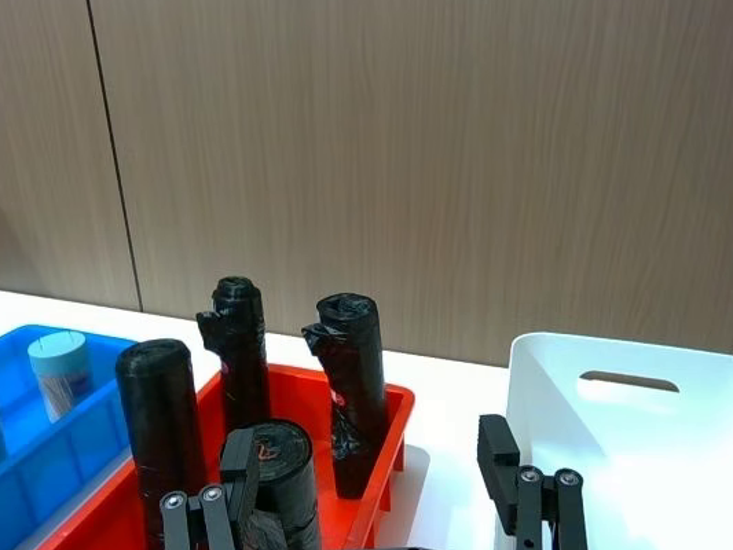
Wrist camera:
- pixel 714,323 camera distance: 54.6 cm
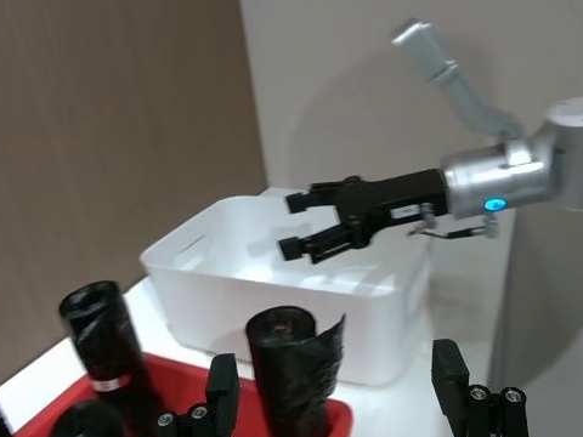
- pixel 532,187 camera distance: 37.3 cm
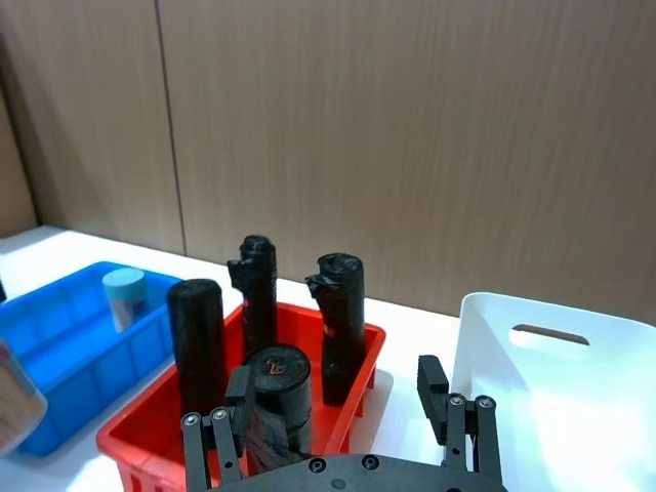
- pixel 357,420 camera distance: 42.3 cm
